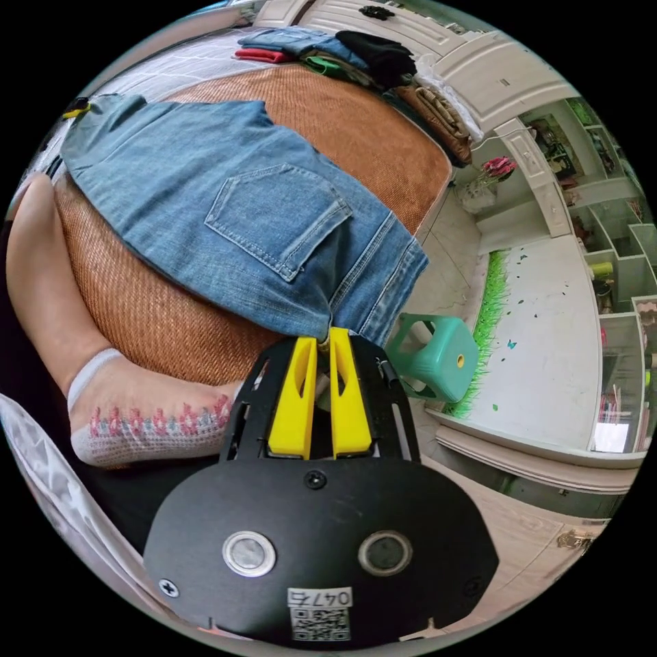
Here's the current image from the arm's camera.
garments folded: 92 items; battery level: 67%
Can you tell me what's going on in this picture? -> A black gripper with yellow fingers is at a denim garment spread on a brown woven surface, with a person's socked foot beside it and a pile of folded clothes behind.
How far away from the viewer does the green stool located at (431, 358) sit in inches? -> 24.9 inches
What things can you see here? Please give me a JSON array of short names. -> ["denim garment", "gripper with yellow fingers", "foot in a patterned sock", "pile of folded clothes", "green stool", "pink flowers", "shelves", "grass wall decoration"]
The green stool located at (431, 358) is how far from the point at (442, 246) in inches? -> 36.8 inches
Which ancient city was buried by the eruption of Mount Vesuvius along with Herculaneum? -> Pompeii was buried by the eruption in AD 79.
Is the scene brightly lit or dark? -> Brightly lit
Depth reading at the point at (474, 284) in inches? -> 48.2 inches
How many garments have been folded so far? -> 92 items
